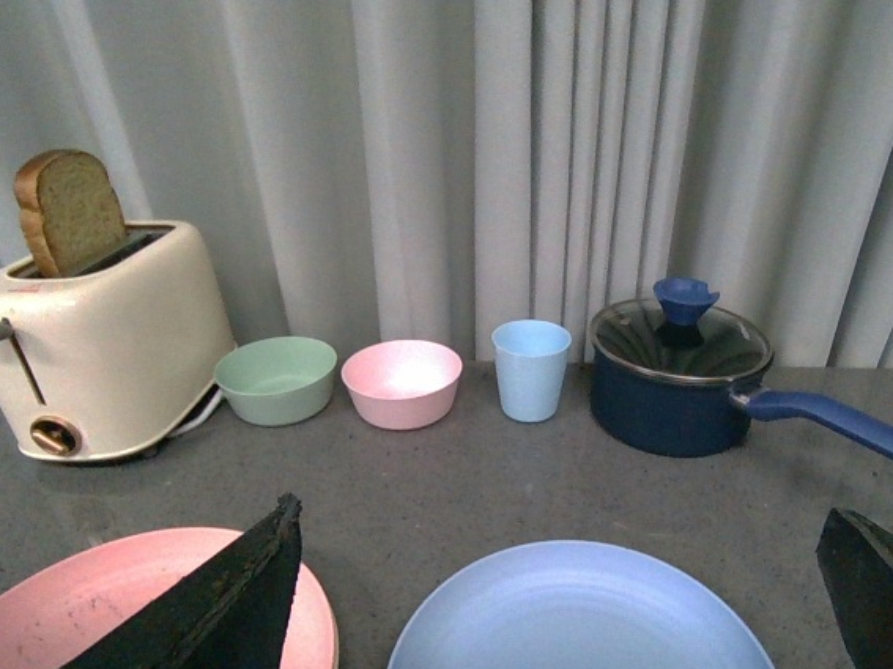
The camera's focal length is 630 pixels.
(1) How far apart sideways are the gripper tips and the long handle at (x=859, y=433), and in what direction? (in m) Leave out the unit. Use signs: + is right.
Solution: +0.247
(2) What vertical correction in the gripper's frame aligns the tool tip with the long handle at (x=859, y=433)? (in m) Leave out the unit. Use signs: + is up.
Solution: -0.186
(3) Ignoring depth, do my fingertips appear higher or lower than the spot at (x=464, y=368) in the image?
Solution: lower
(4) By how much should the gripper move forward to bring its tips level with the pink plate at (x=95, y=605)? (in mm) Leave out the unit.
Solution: 198
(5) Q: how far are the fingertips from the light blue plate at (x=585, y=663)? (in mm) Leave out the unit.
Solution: 323
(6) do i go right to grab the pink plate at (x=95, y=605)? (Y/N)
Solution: N
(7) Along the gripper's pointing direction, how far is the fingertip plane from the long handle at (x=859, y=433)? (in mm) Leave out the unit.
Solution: 298
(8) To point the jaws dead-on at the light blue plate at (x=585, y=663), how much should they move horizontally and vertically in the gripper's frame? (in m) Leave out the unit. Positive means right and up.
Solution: [+0.041, -0.271]
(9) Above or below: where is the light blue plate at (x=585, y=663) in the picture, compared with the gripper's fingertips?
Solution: below
